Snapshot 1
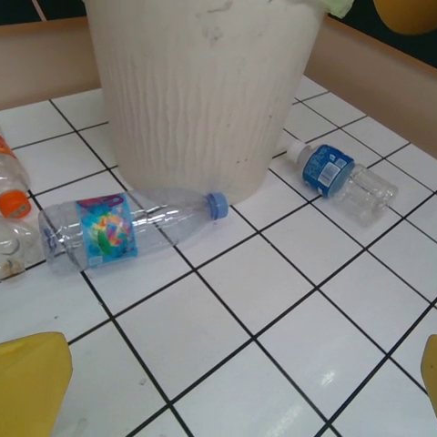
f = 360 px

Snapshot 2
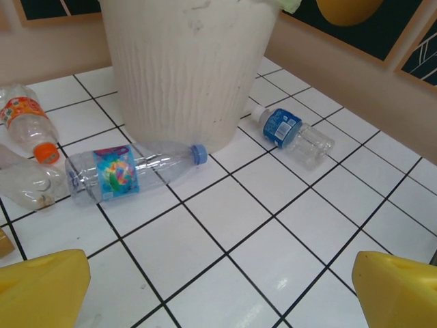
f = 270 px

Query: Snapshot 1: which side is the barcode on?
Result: Right
